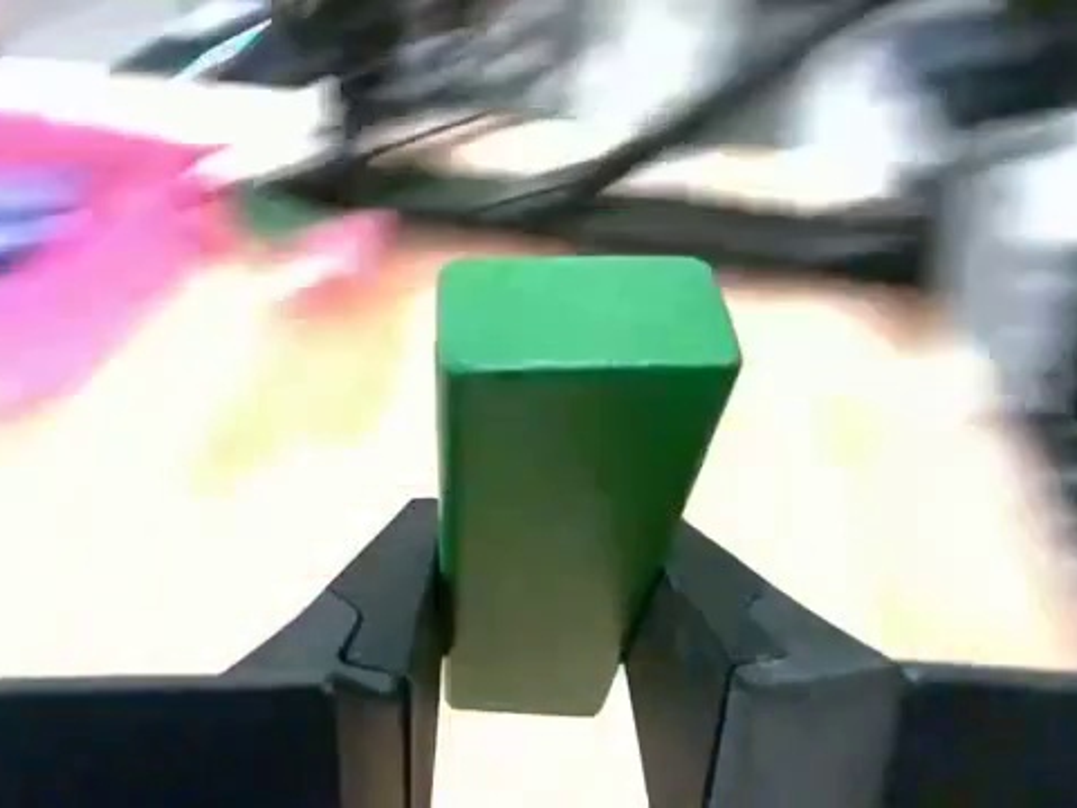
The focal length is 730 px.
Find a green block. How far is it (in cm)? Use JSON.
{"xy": [588, 351], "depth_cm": 5.7}
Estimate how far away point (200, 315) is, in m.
0.406
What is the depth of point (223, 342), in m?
0.389
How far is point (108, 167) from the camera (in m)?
0.429
